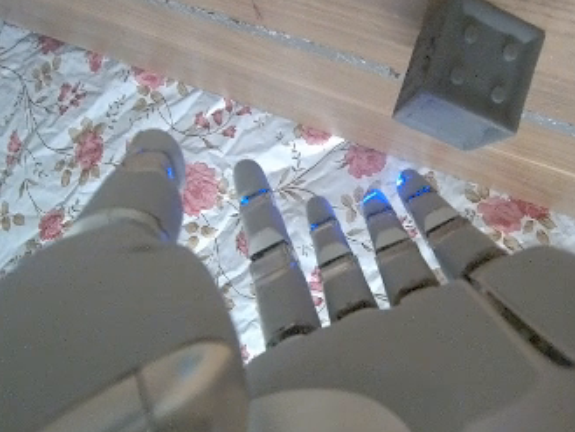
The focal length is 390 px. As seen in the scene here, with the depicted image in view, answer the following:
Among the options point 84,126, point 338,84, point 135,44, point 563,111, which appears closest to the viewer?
point 563,111

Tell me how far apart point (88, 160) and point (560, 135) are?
0.666m

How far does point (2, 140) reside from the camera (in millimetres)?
739

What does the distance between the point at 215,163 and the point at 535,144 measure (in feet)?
1.468

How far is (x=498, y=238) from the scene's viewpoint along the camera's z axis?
495 millimetres

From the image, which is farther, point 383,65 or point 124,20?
point 124,20

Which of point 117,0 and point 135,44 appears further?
point 135,44

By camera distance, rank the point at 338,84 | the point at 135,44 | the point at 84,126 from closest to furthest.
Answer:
the point at 338,84 → the point at 135,44 → the point at 84,126

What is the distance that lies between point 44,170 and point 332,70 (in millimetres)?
563

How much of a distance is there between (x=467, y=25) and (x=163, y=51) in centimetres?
41.6

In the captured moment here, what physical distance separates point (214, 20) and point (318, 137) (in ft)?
0.853

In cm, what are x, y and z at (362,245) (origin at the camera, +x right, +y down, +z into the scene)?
(10.9, 3.9, 54.2)

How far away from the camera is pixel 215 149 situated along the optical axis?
62.6cm

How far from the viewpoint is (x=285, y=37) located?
326 mm

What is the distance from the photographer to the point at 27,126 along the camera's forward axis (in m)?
0.726

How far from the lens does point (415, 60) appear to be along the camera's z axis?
0.221 m

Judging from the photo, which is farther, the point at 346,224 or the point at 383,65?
the point at 346,224

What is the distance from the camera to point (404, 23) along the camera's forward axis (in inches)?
9.22

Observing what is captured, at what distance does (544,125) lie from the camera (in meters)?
0.278

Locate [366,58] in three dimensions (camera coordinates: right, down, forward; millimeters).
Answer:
(63, -112, 299)

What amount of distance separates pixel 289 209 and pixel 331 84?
0.232 meters

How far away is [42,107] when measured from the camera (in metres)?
0.720

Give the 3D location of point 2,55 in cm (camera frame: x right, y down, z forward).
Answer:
(-47.7, -25.2, 75.2)
